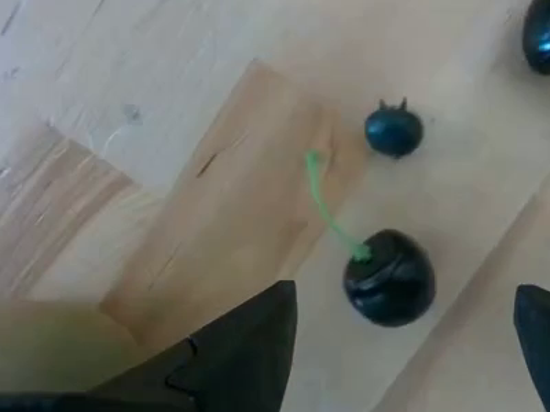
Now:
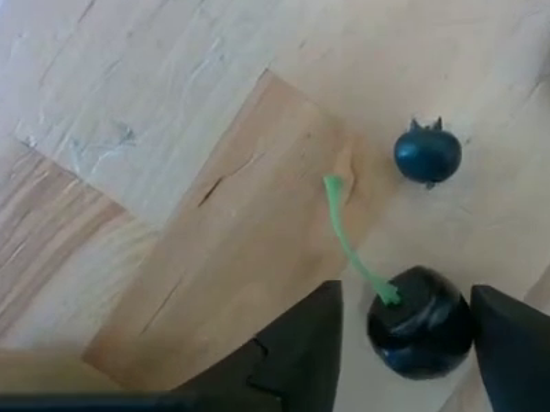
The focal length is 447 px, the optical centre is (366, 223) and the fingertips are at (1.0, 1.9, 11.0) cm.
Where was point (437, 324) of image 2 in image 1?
[403, 276]
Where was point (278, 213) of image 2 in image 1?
[266, 184]
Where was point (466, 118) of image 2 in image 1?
[431, 99]
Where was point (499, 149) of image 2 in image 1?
[461, 126]
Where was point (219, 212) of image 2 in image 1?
[214, 183]
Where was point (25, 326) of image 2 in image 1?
[48, 281]
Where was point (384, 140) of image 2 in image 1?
[357, 119]
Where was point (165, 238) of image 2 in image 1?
[168, 206]
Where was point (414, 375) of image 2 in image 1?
[387, 322]
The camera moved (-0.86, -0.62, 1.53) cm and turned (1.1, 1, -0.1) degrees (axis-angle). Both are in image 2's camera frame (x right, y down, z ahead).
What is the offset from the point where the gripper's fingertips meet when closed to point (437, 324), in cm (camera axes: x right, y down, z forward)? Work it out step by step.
Match in image 1: (403, 276)
Lens distortion: small
With the camera's turn undone = (403, 276) rotated by (-1.1, -1, 0.1) degrees = (395, 285)
Shift in x = 395 - 437 = -42 px
Pixels from centre = 395 - 366 = 29 px
Depth = (focal length * move right - pixels from centre * move ahead) / shift = (447 * (-0.86) - 29 * 1.53) / (-42) = (-384.42 - 44.37) / (-42) = -428.79 / (-42) = 10.2 cm
Right of the camera = (x - centre x) * depth / focal length = (437 - 366) * 10.2 / 447 = 1.6 cm
Down from the camera = (y - centre y) * depth / focal length = (324 - 223) * 10.2 / 447 = 2.3 cm
Offset = (right, down, depth) - fingertips = (1.6, 2.3, 10.2) - (1.0, 1.9, 11.0) = (0.6, 0.4, -0.8) cm
Between the fingers? yes
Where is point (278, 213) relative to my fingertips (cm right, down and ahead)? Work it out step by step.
Match in image 1: (266, 184)
Lens distortion: small
With the camera's turn undone = (266, 184) rotated by (-1.1, -1, 0.1) degrees = (258, 192)
Shift in y = 192 - 213 = -21 px
Pixels from centre = 192 - 223 = -31 px
Depth = (focal length * move down - pixels from centre * move ahead) / shift = (447 * (-0.62) - (-31) * 1.53) / (-21) = (-277.14 - (-47.43)) / (-21) = -229.71 / (-21) = 10.9 cm
Right of the camera = (x - centre x) * depth / focal length = (278 - 366) * 10.9 / 447 = -2.1 cm
Down from the camera = (y - centre y) * depth / focal length = (213 - 223) * 10.9 / 447 = -0.2 cm
Offset = (right, down, depth) - fingertips = (-2.1, -0.2, 10.9) - (1.0, 1.9, 11.0) = (-3.1, -2.1, -0.1) cm
Between the fingers? no
